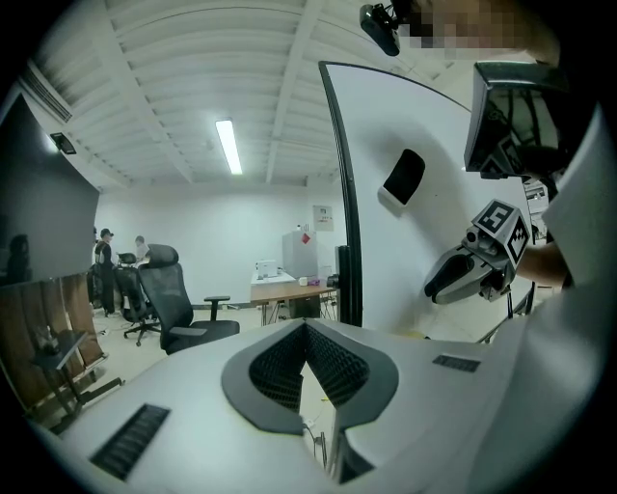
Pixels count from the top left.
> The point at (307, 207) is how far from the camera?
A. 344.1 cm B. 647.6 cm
A
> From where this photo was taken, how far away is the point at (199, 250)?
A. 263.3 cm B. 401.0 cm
A
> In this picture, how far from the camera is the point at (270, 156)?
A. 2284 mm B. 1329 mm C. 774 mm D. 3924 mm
A
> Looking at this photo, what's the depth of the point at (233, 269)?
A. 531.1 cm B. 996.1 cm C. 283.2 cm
C
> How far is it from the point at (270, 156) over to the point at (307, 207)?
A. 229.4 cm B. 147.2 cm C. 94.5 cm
B
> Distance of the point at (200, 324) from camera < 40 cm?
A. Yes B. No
B
